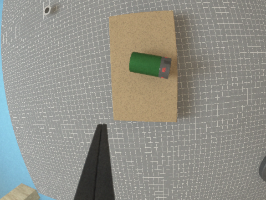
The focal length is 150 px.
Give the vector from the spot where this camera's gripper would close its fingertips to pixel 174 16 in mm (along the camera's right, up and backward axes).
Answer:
(111, 180, -94)

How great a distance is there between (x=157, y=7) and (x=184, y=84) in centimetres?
15.5

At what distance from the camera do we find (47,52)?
0.314 m

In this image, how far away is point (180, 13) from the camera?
0.785 feet

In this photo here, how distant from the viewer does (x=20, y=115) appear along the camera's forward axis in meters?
0.378

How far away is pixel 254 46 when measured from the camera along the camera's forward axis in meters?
0.216

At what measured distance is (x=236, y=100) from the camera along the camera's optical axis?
24.5cm

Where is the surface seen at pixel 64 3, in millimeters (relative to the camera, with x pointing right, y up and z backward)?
(-160, 232, -282)

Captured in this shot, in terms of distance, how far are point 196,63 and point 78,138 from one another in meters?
0.304

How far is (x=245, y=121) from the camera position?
0.808 feet

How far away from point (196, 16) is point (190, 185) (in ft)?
1.176

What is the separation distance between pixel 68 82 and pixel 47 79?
6.7cm

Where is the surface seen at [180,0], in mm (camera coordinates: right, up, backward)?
(95, 188, -233)

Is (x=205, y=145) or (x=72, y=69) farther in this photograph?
(x=72, y=69)

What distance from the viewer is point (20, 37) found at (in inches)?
12.91

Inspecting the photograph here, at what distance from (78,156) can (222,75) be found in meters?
0.376

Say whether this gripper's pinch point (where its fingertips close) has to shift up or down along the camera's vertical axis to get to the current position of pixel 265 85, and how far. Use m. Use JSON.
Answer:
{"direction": "up", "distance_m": 0.056}

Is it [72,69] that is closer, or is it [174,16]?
[174,16]

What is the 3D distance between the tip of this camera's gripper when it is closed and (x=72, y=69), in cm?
20.9

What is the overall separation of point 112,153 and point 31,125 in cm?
26.4

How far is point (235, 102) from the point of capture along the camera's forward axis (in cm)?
24.6

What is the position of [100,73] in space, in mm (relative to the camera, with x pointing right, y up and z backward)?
(-66, 53, -295)

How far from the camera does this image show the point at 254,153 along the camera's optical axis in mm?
250

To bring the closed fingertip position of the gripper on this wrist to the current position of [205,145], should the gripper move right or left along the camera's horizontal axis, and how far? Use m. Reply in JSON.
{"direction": "right", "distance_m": 0.179}

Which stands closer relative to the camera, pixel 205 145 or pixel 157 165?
pixel 205 145
